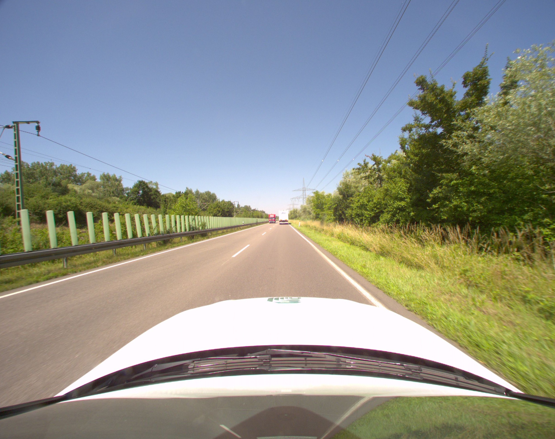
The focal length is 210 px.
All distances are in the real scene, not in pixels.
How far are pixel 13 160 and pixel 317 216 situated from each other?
41773mm

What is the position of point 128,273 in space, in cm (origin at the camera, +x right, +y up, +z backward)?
(-453, -162, -614)

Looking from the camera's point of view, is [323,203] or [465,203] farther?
[323,203]

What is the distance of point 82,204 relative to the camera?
1459 inches

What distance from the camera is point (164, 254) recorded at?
960 centimetres

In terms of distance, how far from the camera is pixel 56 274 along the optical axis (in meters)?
6.03

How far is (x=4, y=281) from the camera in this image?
5275 mm

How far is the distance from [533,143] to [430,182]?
3.83 metres

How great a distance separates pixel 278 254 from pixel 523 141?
8328 mm

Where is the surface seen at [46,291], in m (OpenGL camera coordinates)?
(-5.32, -1.64, -4.70)

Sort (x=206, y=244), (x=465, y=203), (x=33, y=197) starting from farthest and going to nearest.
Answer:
(x=33, y=197) > (x=206, y=244) > (x=465, y=203)

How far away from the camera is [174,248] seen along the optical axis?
11.4 meters

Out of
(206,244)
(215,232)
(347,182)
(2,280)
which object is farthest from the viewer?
(347,182)

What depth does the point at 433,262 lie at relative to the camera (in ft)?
19.5

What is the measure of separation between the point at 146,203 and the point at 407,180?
2831 inches

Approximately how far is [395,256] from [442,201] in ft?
16.7

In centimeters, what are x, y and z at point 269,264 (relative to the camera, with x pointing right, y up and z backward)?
(-40, -156, -708)

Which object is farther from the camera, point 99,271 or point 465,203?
point 465,203

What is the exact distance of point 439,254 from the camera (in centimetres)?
569

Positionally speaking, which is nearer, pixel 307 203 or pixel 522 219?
pixel 522 219

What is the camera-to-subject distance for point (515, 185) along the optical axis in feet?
22.3

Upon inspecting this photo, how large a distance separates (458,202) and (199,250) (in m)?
11.6

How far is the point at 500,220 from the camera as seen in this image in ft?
22.5
